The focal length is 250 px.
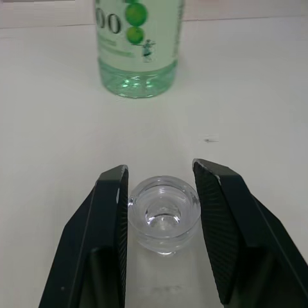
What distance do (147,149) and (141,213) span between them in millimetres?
53

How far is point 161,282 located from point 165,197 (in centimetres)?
3.6

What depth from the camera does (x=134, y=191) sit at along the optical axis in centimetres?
11.9

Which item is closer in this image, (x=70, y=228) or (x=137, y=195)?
(x=70, y=228)

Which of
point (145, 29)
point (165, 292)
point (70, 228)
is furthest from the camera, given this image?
point (145, 29)

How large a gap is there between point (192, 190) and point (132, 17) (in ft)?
0.354

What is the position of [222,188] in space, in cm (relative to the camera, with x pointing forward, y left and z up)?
(7.2, -1.9, -1.0)

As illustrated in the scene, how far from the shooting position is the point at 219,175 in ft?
0.253

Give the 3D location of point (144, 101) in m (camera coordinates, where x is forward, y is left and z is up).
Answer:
(0.190, 0.007, 0.040)

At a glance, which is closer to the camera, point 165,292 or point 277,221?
point 277,221

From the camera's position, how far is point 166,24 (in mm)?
157

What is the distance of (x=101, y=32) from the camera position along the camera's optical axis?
6.51 inches

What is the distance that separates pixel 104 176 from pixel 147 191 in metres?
0.044

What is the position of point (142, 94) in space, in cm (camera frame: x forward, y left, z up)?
(18.8, 0.9, 4.4)

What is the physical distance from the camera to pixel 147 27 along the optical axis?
0.503 ft

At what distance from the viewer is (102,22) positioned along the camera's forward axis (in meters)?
0.159

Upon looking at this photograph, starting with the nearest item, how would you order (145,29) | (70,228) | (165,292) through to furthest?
(70,228)
(165,292)
(145,29)

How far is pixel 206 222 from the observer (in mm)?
85

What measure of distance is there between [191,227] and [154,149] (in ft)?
0.205

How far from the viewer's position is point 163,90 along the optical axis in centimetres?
19.6

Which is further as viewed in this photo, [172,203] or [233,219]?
[172,203]

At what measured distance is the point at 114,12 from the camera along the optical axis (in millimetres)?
150
